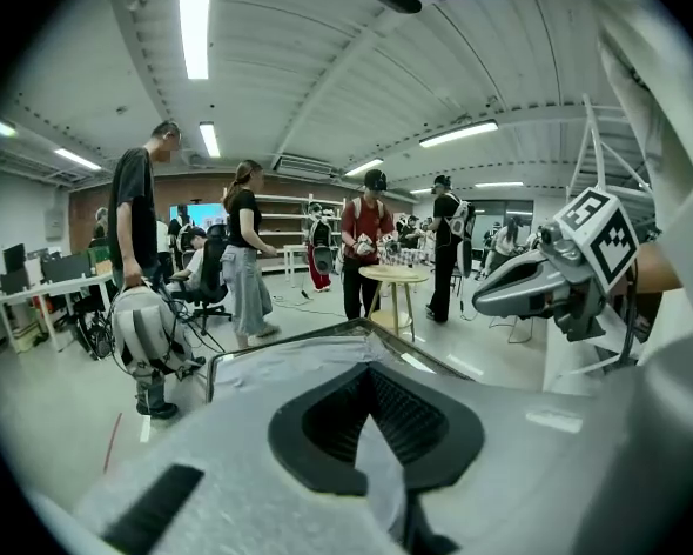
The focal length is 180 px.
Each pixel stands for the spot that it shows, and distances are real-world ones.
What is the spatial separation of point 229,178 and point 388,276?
475.5 cm

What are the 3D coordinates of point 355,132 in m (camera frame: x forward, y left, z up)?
(2.802, -0.120, 2.763)

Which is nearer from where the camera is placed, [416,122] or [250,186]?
[250,186]

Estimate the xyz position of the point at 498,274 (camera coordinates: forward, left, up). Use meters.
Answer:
(0.187, -0.201, 0.004)

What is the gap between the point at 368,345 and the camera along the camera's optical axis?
63.9 centimetres

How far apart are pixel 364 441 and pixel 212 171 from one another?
5.397 metres

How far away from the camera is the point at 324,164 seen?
13.832ft

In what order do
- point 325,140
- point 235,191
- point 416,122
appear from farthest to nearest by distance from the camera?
point 325,140 → point 416,122 → point 235,191

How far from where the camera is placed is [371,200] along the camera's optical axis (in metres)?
1.426

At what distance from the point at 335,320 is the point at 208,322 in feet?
5.141

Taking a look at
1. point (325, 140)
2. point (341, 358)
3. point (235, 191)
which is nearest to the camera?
point (341, 358)

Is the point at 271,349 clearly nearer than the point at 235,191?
Yes

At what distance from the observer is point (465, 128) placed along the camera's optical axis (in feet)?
5.431

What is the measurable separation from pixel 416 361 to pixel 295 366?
415 mm

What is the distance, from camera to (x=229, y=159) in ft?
11.506

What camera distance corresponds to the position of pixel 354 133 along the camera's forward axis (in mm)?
2838

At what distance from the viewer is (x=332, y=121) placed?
2480mm

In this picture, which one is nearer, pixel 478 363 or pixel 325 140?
pixel 478 363

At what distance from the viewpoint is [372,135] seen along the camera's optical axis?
2.864 metres

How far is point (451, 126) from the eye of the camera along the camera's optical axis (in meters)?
2.061

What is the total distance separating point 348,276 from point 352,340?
3.260ft

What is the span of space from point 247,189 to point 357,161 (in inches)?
155.19

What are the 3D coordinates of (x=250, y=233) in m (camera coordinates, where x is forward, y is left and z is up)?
(1.134, 0.663, 0.302)
